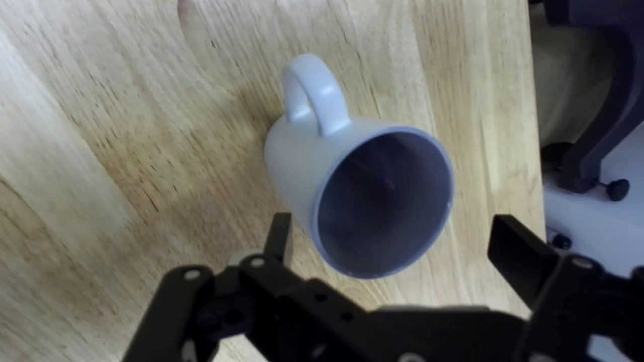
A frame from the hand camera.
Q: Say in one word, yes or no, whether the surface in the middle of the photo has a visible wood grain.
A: Yes
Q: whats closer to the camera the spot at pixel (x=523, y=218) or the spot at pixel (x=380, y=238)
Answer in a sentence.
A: Comparing the spot at pixel (x=523, y=218) with the spot at pixel (x=380, y=238), the nearer to the camera is the spot at pixel (x=380, y=238).
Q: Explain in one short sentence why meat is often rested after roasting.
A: Resting lets the juices settle back through the meat, so less runs out when it is cut.
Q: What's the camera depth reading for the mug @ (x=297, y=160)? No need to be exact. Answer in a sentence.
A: The mug @ (x=297, y=160) sits 8 in from the camera.
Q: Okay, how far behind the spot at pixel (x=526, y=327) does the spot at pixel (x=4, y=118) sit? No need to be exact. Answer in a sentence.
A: Subtracting the depth of the spot at pixel (x=526, y=327) from that of the spot at pixel (x=4, y=118) gives 5 in.
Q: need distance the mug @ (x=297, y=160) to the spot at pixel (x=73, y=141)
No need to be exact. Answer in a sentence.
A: A straight line from the mug @ (x=297, y=160) to the spot at pixel (x=73, y=141) would be 6 in long.
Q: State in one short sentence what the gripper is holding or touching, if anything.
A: The gripper doesn't appear to be holding anything; its jaws are open.
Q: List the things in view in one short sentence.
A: A light-coloured mug on its side, a wooden tabletop, black gripper jaws and part of some dark equipment beyond the table edge are in view.
